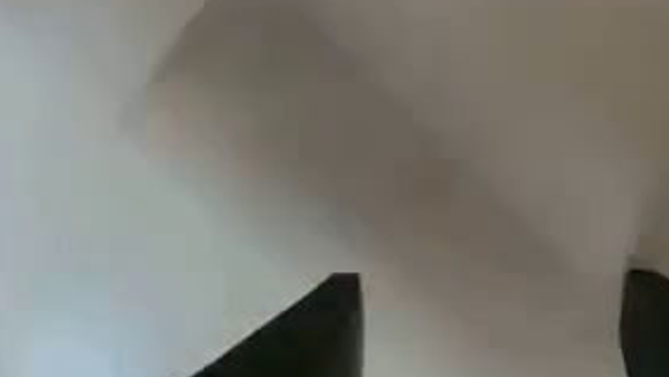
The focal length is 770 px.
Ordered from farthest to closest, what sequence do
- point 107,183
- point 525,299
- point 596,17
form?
point 107,183 → point 525,299 → point 596,17

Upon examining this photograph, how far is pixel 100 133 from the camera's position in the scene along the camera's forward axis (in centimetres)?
13.1

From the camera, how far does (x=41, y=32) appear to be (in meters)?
0.125

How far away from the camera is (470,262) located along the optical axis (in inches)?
4.53

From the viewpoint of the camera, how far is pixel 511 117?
0.101m

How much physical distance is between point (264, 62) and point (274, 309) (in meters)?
0.046

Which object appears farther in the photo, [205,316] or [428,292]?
[205,316]

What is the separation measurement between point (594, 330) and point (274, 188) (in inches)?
2.12

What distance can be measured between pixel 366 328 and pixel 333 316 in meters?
0.040

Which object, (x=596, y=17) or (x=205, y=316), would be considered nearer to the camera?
(x=596, y=17)

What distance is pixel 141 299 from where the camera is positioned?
0.147 meters

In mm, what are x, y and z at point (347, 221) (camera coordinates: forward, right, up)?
(120, 2, -5)

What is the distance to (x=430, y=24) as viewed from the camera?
99mm

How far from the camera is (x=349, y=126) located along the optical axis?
11.2cm

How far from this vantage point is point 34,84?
0.429 feet

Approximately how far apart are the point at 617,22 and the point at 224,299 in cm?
8.3

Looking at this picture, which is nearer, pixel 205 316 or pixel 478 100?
pixel 478 100

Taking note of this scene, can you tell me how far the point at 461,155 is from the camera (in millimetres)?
107

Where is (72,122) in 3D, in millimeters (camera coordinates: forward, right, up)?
(132, -43, 11)

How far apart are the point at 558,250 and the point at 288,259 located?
4.5cm

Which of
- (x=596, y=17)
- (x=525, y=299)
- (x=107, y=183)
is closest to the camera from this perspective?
(x=596, y=17)

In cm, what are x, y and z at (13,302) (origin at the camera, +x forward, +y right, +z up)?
(16.2, -6.4, -2.3)
